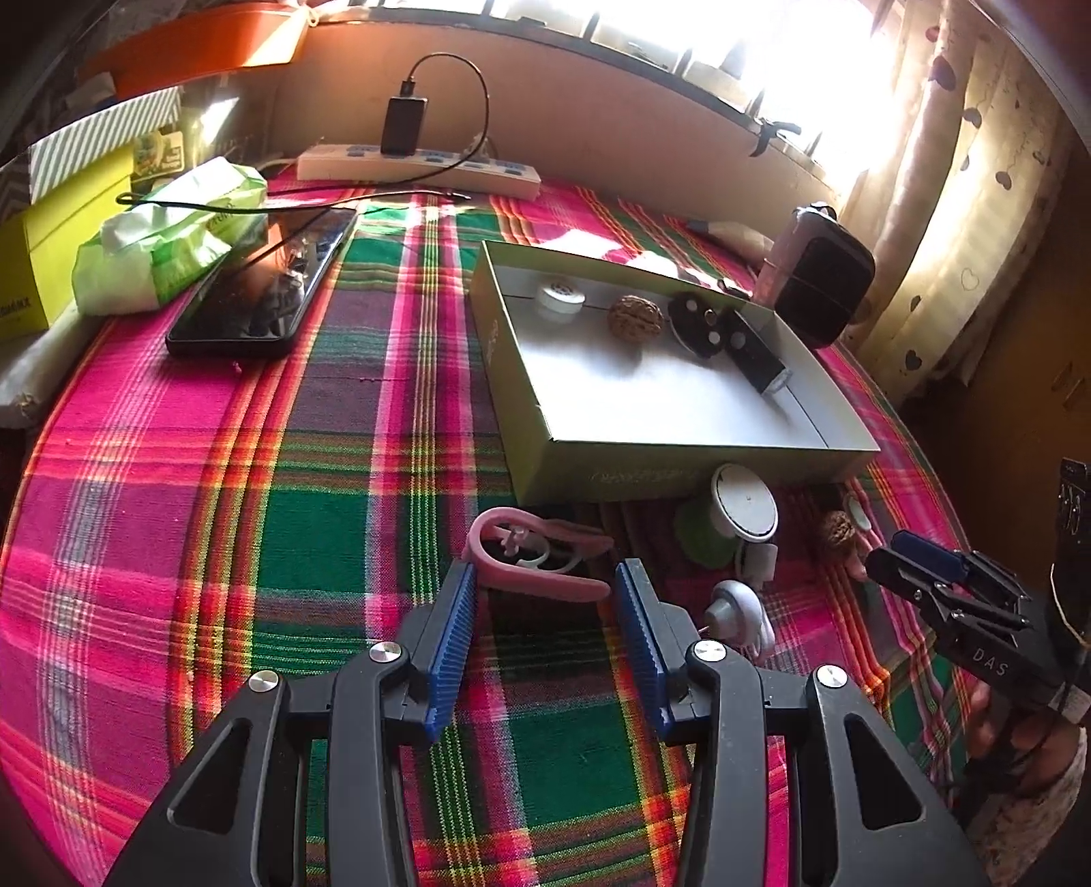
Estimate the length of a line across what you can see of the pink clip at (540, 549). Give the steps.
Real size ≈ 2.4 cm
Edge pixels: (531, 594), (546, 520)
Size in the image = √((546 - 531)² + (594 - 520)²) = 76 px
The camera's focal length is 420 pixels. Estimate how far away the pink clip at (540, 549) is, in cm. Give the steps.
Distance from the camera = focal length × real size / size in the image = 420 × 2.4 / 76 = 13.3 cm
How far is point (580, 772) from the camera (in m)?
0.101
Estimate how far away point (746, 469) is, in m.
0.157
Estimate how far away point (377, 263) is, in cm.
22.3
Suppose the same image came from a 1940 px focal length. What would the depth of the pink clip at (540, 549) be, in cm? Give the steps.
Distance from the camera = focal length × real size / size in the image = 1940 × 2.4 / 76 = 61.3 cm
